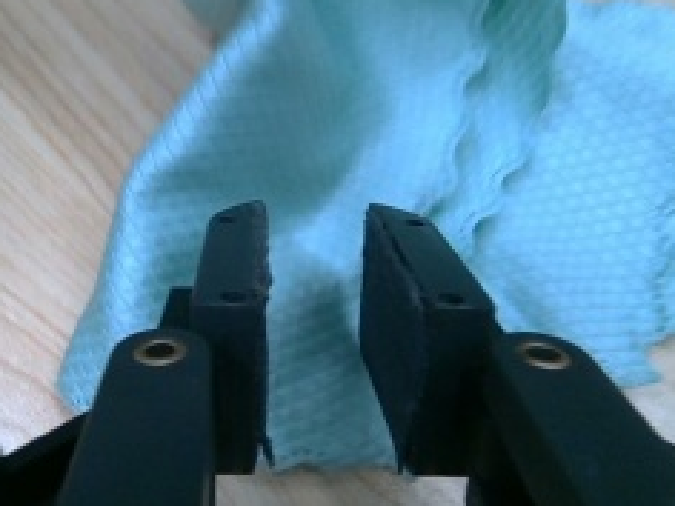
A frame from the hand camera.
**What's the range from the camera to the cloth at (376, 52) in m? Digits only.**
0.138

**Which one is closer up, point (490, 395) or point (373, 138)?**
point (490, 395)

**In the actual world, the cloth at (376, 52) is how far from point (524, 41) in m? Digits only.**
0.031

**From this vantage point, how far off is point (467, 101) in m? Digits only.**
0.133

